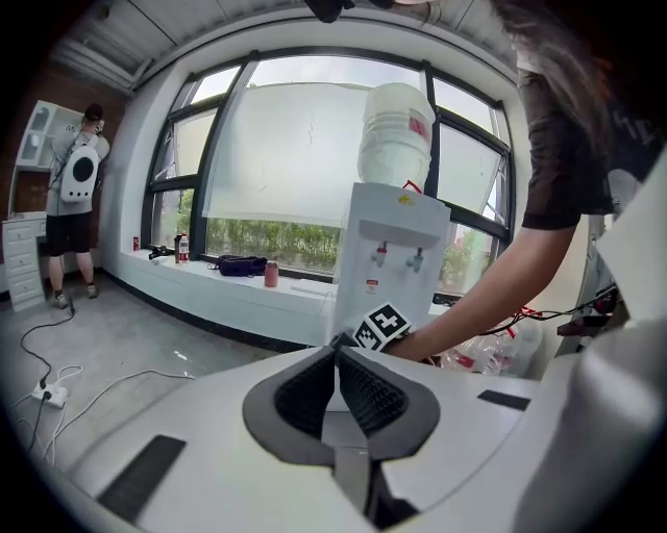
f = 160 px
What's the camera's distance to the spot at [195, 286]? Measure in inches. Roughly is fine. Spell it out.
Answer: Thirty-one inches.
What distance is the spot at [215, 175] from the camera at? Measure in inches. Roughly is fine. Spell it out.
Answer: Forty inches.
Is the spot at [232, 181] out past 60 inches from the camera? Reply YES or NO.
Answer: NO.
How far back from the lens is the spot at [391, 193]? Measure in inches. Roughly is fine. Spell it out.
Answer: Fifteen inches.
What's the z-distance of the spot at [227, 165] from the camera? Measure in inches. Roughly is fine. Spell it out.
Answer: Thirty-nine inches.
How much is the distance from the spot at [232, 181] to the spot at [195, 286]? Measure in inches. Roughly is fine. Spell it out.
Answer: Thirty-three inches.
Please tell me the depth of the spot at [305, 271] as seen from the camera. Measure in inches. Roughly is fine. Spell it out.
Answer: Forty-three inches.
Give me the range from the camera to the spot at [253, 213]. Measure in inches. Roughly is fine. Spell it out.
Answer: Forty-two inches.
